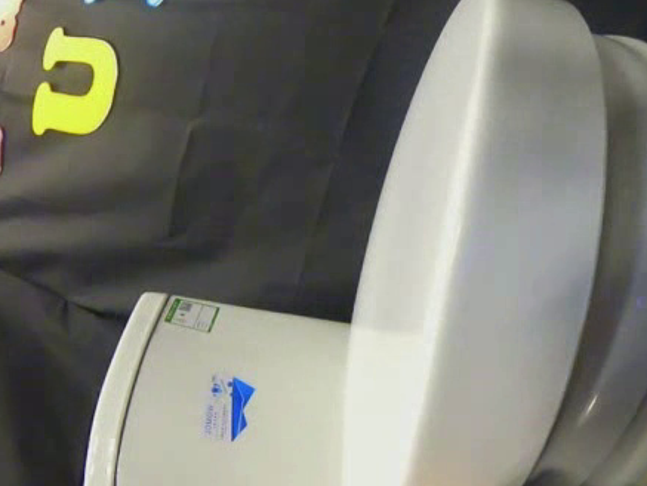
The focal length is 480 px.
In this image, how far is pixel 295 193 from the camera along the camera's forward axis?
1.202 meters

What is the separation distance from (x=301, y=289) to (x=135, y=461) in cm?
91.4

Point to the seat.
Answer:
[644, 255]

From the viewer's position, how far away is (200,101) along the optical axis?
1152 millimetres

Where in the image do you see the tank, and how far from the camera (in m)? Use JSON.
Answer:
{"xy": [224, 433], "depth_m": 0.483}

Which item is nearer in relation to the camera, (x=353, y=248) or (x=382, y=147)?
(x=382, y=147)

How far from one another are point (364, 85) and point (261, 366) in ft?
2.406

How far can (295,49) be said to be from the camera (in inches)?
40.29

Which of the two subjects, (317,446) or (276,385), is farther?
(276,385)

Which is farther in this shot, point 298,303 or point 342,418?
point 298,303

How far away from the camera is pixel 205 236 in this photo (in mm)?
1328

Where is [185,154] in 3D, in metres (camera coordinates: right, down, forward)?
(-0.380, -0.262, 1.234)

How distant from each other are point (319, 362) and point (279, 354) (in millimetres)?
50

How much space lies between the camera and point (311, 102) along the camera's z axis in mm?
1077

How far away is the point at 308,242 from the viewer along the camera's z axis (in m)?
1.259

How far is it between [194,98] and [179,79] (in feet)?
0.255

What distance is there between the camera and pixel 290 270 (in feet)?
4.309

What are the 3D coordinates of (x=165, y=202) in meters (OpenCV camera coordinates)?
(-0.455, -0.136, 1.313)

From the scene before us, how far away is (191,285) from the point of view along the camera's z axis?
4.616 feet
